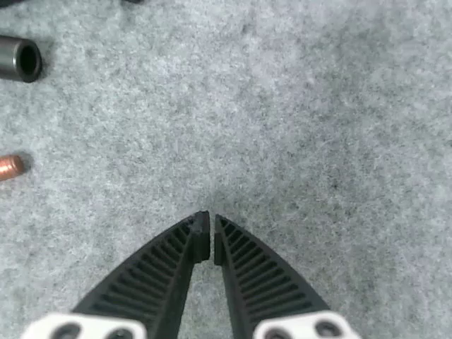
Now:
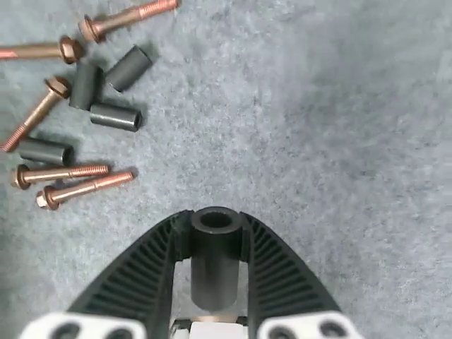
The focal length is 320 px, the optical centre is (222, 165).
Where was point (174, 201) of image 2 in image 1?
[100, 214]
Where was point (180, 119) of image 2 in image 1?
[113, 62]
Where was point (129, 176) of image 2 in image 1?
[10, 168]
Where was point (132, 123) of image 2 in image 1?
[12, 60]
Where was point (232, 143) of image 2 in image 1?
[209, 101]
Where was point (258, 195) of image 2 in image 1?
[263, 194]
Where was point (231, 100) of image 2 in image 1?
[203, 28]
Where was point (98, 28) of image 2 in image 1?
out of view
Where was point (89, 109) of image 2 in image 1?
out of view
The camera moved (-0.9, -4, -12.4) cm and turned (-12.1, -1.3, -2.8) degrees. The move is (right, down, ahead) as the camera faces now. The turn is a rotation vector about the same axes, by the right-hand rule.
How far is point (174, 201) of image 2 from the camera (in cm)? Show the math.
Same point in image 1: (100, 214)
Lens distortion: small
Corrected for the turn = (100, 214) rotated by (12.1, 1.3, 2.8) degrees = (109, 140)
Shift in x = 109 − 174 = -65 px
Pixels from centre = 109 − 222 = -113 px
Depth = (focal length × move right − pixels from centre × move ahead) ÷ shift = (320 × (-0.9) − (-113) × (-12.4)) ÷ (-65) = (-288 − 1401.2) ÷ (-65) = -1689.2 ÷ (-65) = 26.0 cm
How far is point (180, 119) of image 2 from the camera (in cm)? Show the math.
Same point in image 1: (113, 62)
Lens distortion: small
Corrected for the turn = (113, 62) rotated by (12.1, 1.3, 2.8) degrees = (118, -24)
Shift in y = -24 − 119 = -143 px
Pixels from centre = -24 − 165 = -189 px
Depth = (focal length × move down − pixels from centre × move ahead) ÷ shift = (320 × (-4) − (-189) × (-12.4)) ÷ (-143) = (-1280 − 2343.6) ÷ (-143) = -3623.6 ÷ (-143) = 25.3 cm
